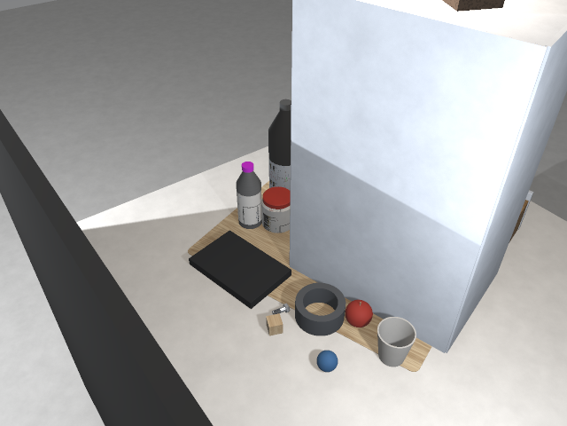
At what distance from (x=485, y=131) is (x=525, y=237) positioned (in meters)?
0.69

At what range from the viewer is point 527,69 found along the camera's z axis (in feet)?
2.27

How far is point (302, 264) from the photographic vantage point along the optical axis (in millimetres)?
1236

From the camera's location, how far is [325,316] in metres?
1.10

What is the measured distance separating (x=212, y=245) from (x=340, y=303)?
1.195ft

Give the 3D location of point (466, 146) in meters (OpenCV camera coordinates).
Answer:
(0.283, -0.102, 0.806)

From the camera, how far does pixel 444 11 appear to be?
29.98 inches

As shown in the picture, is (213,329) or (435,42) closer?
(435,42)

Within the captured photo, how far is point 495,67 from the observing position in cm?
71.5

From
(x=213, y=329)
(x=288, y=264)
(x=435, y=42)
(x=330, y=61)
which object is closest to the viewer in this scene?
(x=435, y=42)

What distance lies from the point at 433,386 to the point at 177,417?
782mm

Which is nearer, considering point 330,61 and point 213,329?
point 330,61

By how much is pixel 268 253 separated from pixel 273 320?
0.23 meters

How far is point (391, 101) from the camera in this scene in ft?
2.79

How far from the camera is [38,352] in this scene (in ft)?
6.17

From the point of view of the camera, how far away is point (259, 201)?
4.378 ft

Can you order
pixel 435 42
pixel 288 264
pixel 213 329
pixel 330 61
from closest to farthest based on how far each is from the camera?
pixel 435 42, pixel 330 61, pixel 213 329, pixel 288 264

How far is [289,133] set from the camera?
1.28 metres

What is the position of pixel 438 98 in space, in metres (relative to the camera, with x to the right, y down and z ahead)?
(0.235, -0.174, 0.794)

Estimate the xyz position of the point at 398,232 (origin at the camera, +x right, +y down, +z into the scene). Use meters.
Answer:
(0.217, 0.036, 0.989)

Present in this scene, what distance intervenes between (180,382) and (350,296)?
2.732 ft

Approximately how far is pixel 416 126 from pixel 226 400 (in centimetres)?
61.6

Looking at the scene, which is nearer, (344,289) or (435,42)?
(435,42)
